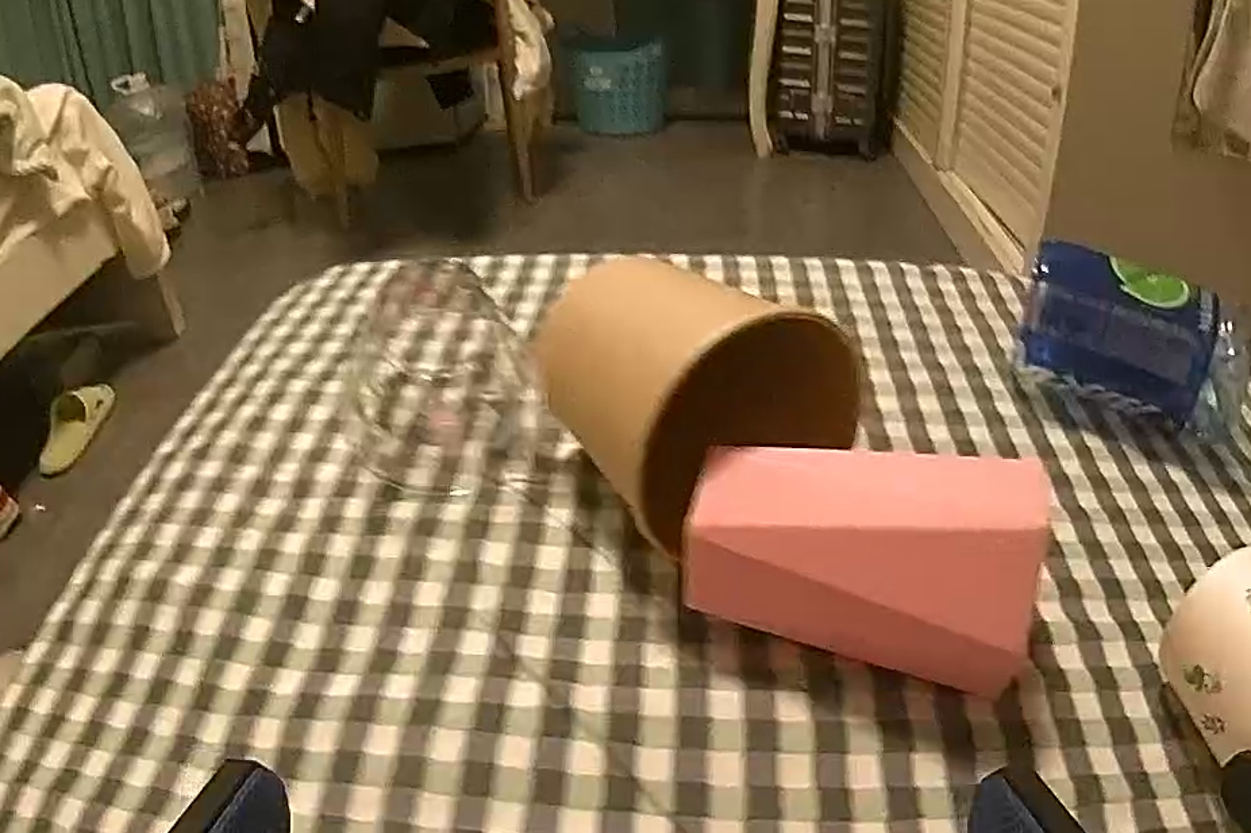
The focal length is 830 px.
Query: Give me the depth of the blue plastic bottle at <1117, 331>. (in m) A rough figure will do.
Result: ~0.30 m
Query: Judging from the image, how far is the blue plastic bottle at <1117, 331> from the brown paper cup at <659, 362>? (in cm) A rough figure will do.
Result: ~22 cm
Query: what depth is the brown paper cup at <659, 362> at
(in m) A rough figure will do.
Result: ~0.23 m
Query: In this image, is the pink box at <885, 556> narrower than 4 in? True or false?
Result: true
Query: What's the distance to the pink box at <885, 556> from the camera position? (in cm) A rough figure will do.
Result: ~21 cm
